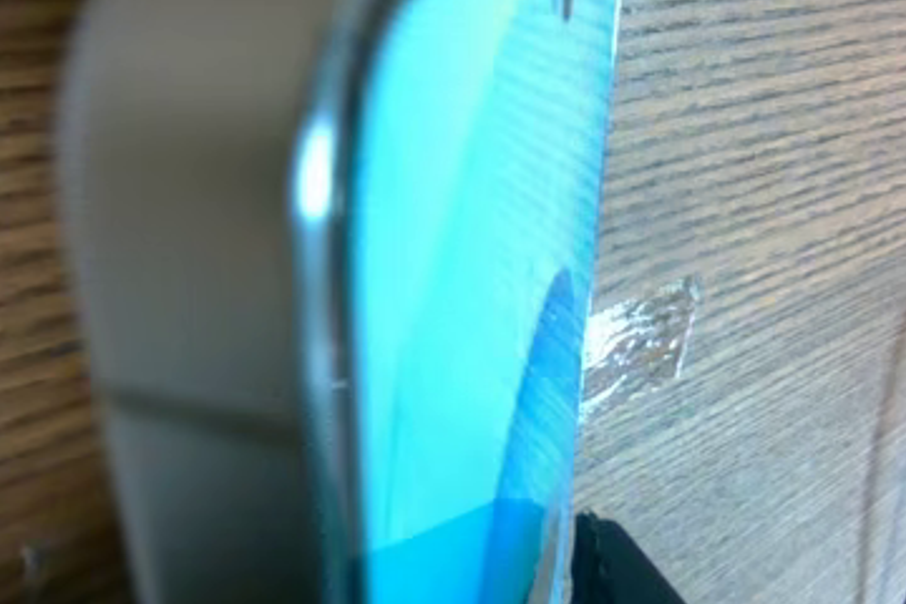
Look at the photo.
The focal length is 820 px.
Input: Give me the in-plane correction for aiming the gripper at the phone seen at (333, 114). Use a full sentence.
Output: Depth aside, aligning with the phone seen at (333, 114) needs a move of 0.4 in left and 2.2 in up.
